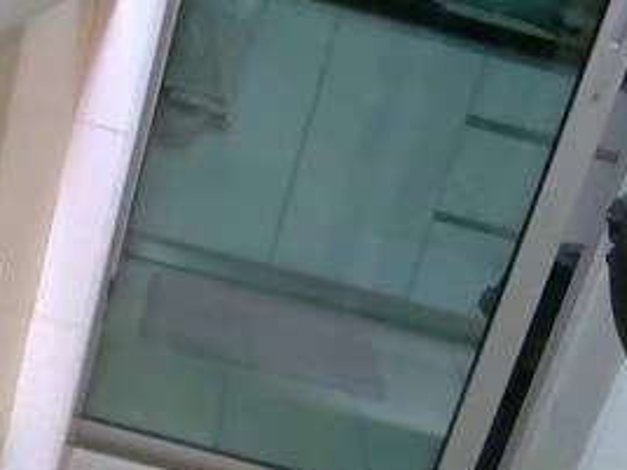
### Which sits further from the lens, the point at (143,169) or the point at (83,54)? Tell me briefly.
Looks like the point at (143,169).

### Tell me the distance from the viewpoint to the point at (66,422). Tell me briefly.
Roughly 1205 millimeters from the viewpoint.

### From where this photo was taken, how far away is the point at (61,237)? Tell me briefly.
Around 1110 millimeters.

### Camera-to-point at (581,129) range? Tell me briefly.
Somewhere near 1259 millimeters.

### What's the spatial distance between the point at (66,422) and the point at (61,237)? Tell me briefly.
Straight line: 249 millimeters.

